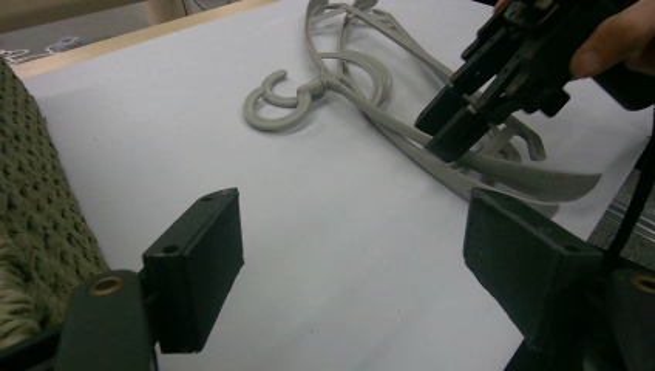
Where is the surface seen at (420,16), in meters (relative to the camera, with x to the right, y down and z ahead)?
(0.138, -0.252, 0.496)

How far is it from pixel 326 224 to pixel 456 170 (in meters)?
0.107

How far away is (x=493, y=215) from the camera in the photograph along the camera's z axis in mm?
87

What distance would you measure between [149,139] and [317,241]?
0.177m

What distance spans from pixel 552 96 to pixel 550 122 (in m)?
0.144

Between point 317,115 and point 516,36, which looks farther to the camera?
point 317,115

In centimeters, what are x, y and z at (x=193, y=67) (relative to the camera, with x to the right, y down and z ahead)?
(-15.0, -13.2, 37.3)

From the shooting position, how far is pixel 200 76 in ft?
1.181

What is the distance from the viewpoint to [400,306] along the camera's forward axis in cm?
19.6

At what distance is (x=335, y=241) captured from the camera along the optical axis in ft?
0.736

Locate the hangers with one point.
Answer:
[371, 85]

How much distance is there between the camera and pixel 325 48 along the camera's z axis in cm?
41.3

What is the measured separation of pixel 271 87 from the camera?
34.7cm

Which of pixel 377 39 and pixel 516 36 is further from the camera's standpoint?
pixel 377 39

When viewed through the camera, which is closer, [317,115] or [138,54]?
[317,115]

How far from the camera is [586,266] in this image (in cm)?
6.6

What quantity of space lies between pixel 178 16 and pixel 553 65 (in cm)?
179.7

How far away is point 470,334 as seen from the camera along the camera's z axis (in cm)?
18.7
